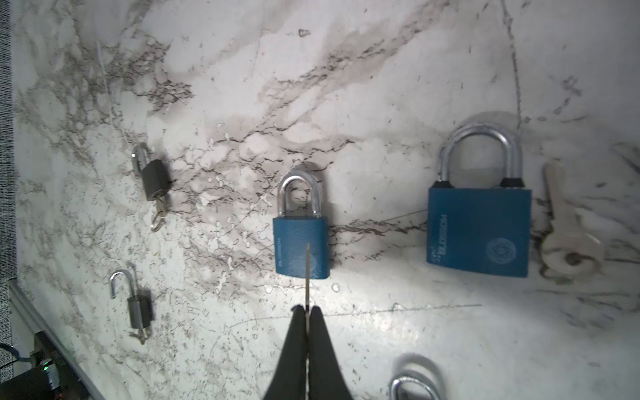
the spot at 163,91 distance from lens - 8.5 in
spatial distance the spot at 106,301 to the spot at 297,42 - 14.7 in
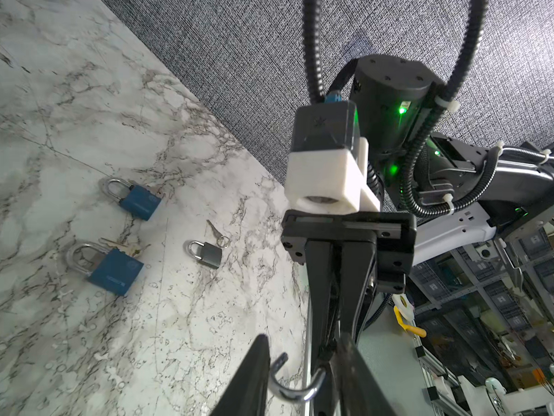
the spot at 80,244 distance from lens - 10.2 in
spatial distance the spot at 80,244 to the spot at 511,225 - 22.8 in
